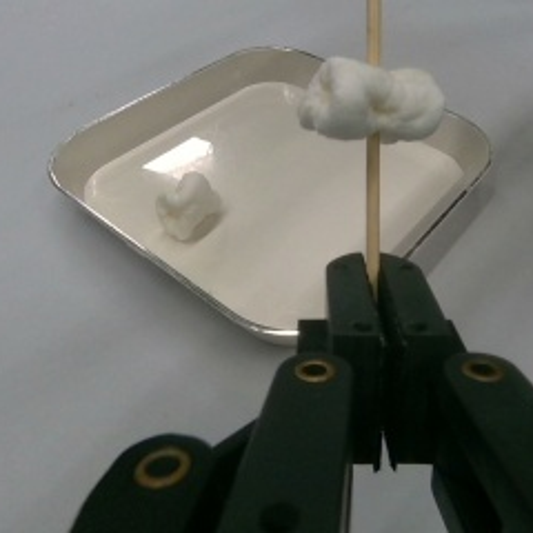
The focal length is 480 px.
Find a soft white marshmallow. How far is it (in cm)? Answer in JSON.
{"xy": [365, 101], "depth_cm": 9.9}
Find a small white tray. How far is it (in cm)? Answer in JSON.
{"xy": [283, 172], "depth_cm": 22.2}
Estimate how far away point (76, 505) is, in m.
0.129
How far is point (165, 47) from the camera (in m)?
0.304
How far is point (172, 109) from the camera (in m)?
0.239
